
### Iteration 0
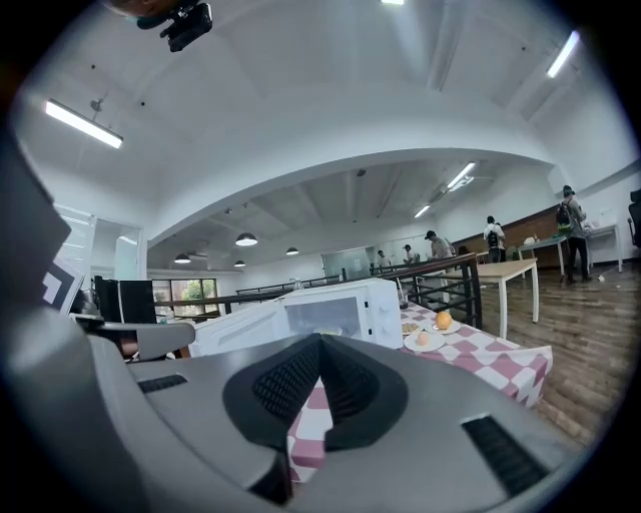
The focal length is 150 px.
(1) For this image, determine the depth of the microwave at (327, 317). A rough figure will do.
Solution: Approximately 0.6 m
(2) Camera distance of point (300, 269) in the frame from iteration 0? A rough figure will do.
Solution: Approximately 4.4 m
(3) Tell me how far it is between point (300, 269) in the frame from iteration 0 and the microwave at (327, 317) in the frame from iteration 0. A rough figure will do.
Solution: Approximately 3.8 m

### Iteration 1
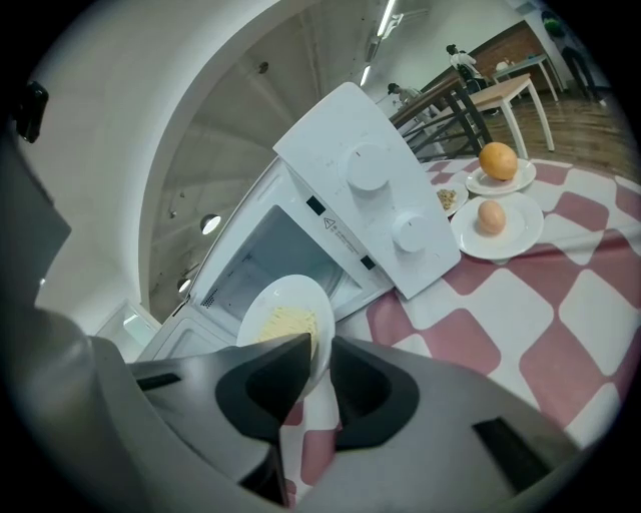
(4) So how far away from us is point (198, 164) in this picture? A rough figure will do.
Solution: Approximately 2.0 m
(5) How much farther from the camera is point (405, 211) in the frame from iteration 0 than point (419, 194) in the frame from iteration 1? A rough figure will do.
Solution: 3.9 m
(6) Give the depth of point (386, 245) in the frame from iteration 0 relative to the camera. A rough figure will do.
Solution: Approximately 4.0 m
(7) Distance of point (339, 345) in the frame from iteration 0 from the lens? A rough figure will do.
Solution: Approximately 0.1 m
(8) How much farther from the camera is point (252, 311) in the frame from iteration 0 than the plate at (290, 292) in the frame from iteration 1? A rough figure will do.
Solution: 0.2 m
